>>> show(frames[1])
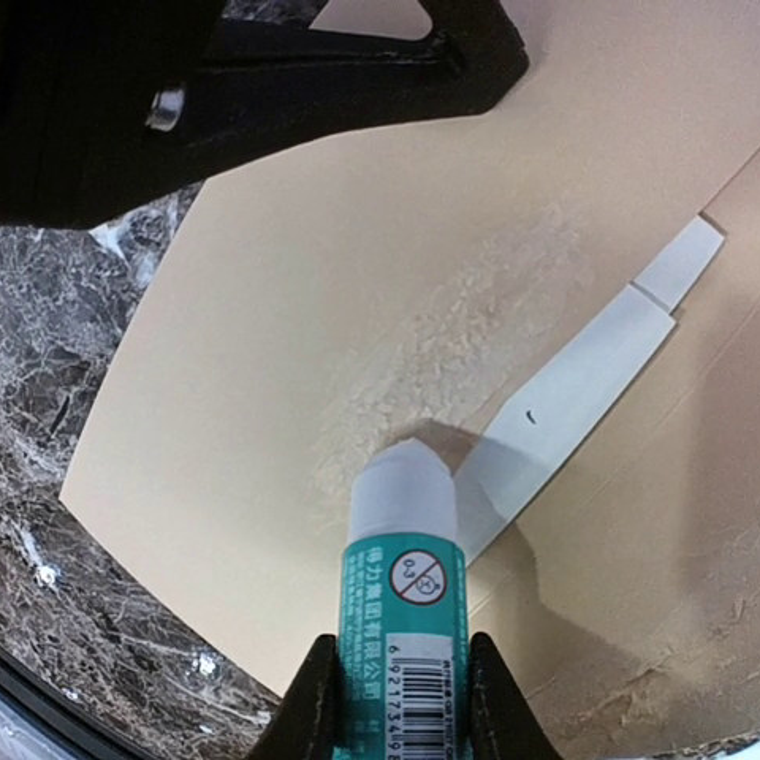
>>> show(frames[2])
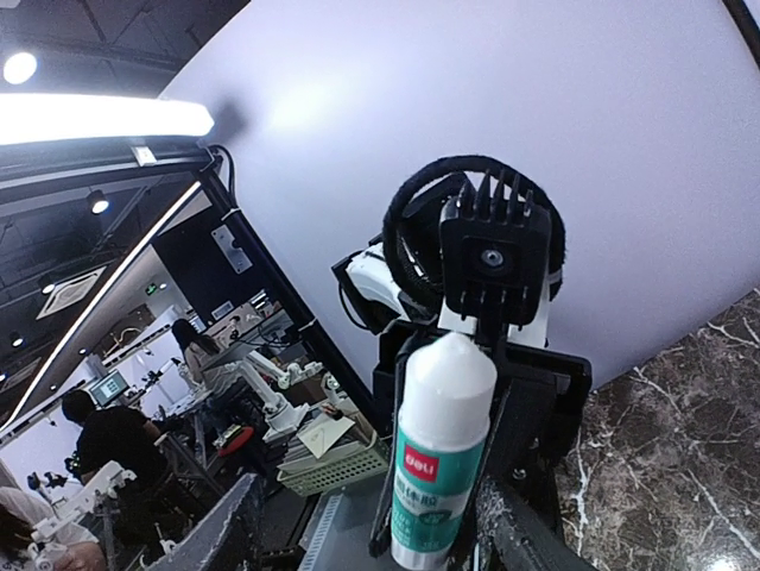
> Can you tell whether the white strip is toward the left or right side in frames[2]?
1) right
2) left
2) left
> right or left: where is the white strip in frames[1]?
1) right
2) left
1) right
